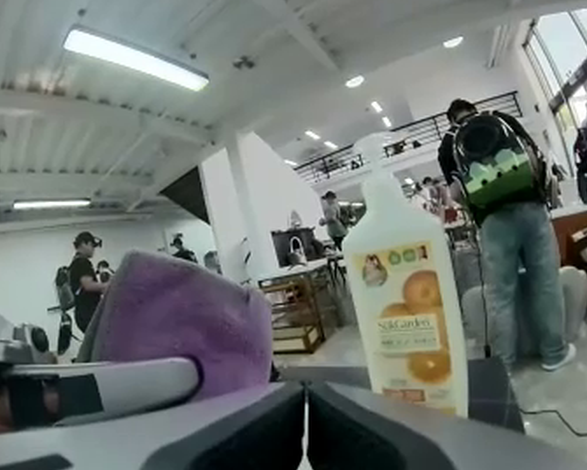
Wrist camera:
> Who's closer to the camera, the spot at pixel (402, 367) or the spot at pixel (370, 60)? Answer in a sentence.
That would be the spot at pixel (402, 367).
> which one is more distant the spot at pixel (193, 28) or the spot at pixel (487, 263)
Answer in a sentence.
The spot at pixel (193, 28) is deeper.
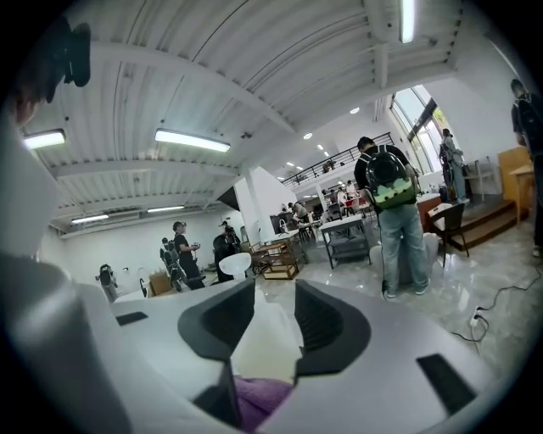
> Who's closer to the camera, the spot at pixel (176, 207) or the spot at pixel (226, 143)? Answer in a sentence.
That would be the spot at pixel (226, 143).
> which one is more distant the spot at pixel (205, 105) or the spot at pixel (276, 137)
Answer in a sentence.
The spot at pixel (276, 137) is deeper.
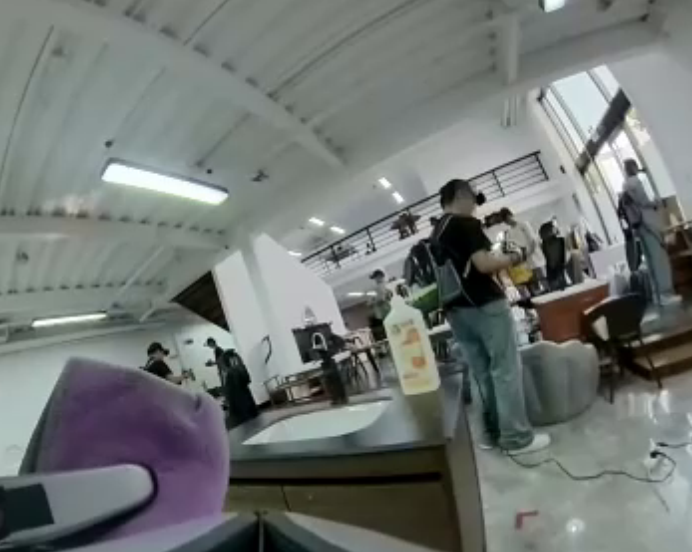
> Who's closer to the camera, the spot at pixel (431, 128) or the spot at pixel (2, 234)? Answer in a sentence.
That would be the spot at pixel (2, 234).
> which one is more distant the spot at pixel (82, 349) or the spot at pixel (50, 295)
Answer in a sentence.
The spot at pixel (82, 349) is deeper.
